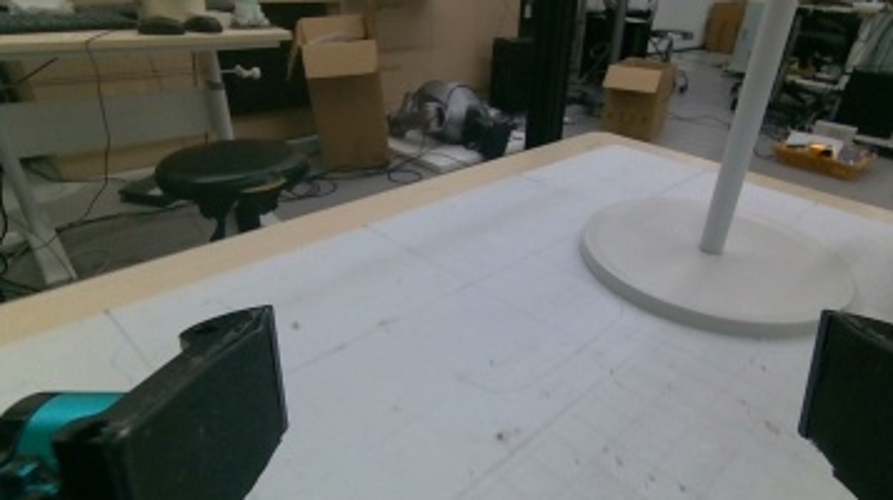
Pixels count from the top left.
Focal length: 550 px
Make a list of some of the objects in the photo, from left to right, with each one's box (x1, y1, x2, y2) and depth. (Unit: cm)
black computer mouse: [138, 15, 185, 35], 128.5 cm
black round stool: [155, 140, 310, 240], 107.9 cm
black computer mouse: [185, 15, 223, 32], 132.8 cm
brown cardboard box: [293, 12, 390, 168], 197.6 cm
white round stand: [580, 200, 855, 338], 40.4 cm
brown cardboard box: [603, 58, 675, 140], 275.6 cm

